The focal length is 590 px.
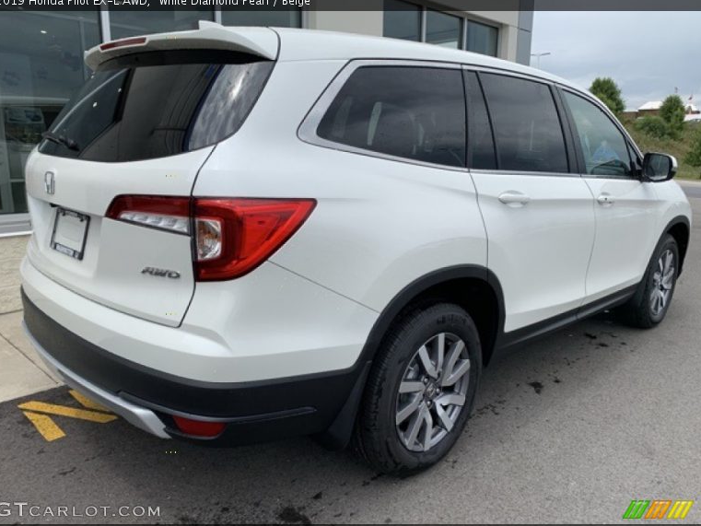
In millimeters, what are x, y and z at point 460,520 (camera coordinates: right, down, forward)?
(447, 1048, 2384)

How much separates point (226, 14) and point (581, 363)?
506 cm

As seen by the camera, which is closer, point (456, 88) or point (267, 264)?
point (267, 264)

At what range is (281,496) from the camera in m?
2.52

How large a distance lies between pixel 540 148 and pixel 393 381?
5.47 feet

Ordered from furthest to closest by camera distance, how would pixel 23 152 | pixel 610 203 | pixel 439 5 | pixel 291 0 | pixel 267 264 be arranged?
pixel 439 5
pixel 291 0
pixel 23 152
pixel 610 203
pixel 267 264

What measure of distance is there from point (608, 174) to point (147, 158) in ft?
9.73

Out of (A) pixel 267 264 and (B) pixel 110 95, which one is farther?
(B) pixel 110 95

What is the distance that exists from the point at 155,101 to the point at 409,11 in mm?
7514

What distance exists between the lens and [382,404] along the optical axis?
2.34m

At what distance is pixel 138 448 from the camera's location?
2858 millimetres

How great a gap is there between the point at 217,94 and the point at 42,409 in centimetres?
226

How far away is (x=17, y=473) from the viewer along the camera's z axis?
267cm

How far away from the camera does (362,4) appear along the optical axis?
7532 millimetres

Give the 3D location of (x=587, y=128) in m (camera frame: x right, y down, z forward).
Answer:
(1.51, -0.85, 3.73)

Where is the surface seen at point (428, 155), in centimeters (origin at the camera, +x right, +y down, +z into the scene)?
(34, -47, 255)

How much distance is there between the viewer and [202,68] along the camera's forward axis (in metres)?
2.09

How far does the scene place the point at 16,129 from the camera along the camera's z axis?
17.0 feet

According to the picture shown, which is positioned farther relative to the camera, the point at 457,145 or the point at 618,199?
the point at 618,199

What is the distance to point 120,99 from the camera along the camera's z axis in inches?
90.8

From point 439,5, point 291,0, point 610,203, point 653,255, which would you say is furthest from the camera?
point 439,5

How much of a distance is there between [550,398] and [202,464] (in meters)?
2.04

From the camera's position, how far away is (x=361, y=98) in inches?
91.5
